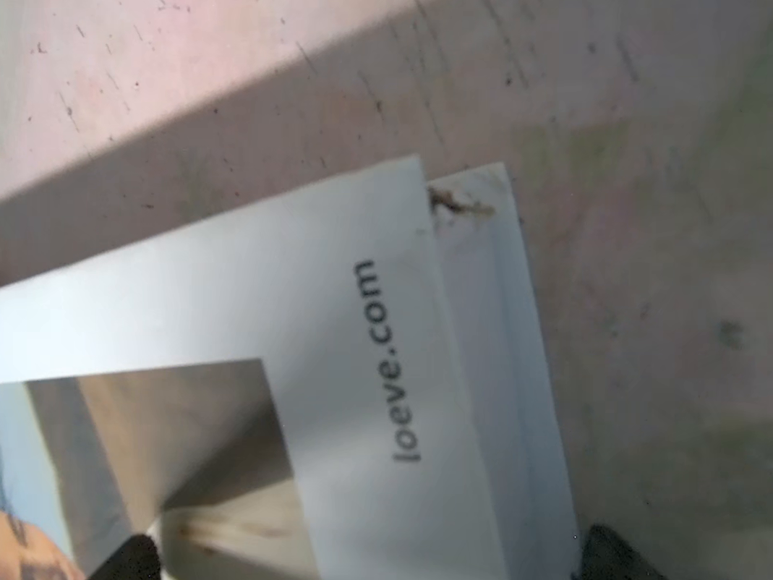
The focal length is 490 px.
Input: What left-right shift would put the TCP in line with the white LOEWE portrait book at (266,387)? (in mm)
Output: left by 14
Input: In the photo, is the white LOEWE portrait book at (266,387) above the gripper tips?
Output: yes
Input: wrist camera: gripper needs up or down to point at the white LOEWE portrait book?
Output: up
